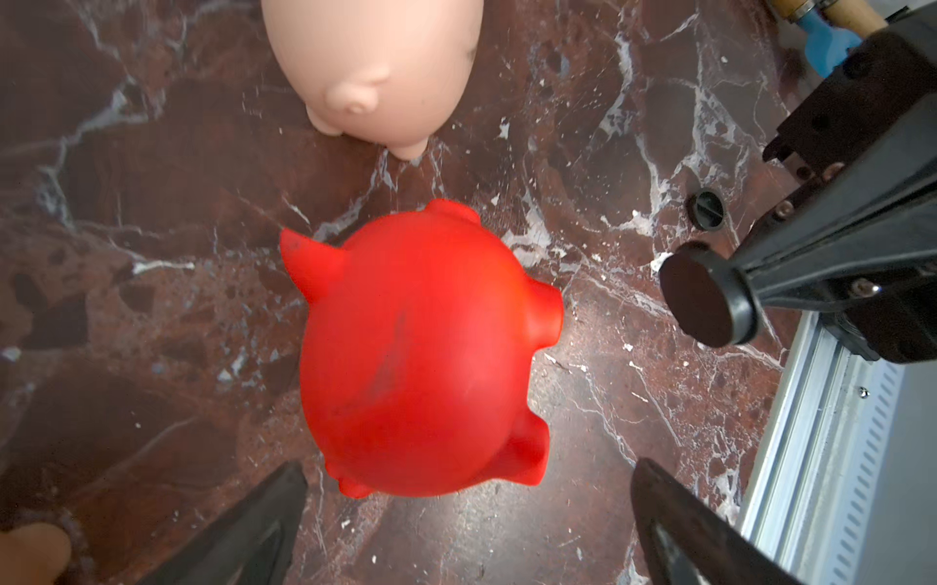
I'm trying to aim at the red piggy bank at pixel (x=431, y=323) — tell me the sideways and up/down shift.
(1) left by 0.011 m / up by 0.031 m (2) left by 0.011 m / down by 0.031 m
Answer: 1
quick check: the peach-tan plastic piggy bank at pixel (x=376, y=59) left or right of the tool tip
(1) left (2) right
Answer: 1
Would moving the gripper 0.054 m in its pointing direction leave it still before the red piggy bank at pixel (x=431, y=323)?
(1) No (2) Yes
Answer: 1
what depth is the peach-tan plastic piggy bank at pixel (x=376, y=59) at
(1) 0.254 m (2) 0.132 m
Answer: 2
